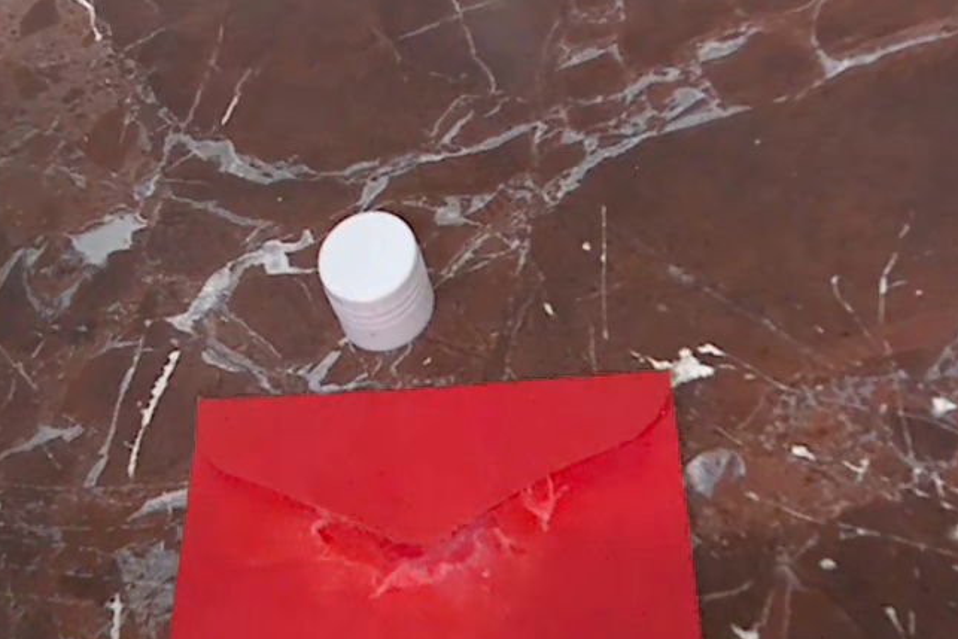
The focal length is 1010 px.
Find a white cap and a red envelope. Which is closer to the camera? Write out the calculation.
White cap: pixel (371, 265), depth ≈ 23.1 cm
Red envelope: pixel (440, 630), depth ≈ 20.3 cm
Comparison: 20.3 < 23.1
Closer to the camera: red envelope
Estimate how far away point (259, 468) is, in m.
0.23
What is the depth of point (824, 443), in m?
0.21
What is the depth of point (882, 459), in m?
0.20
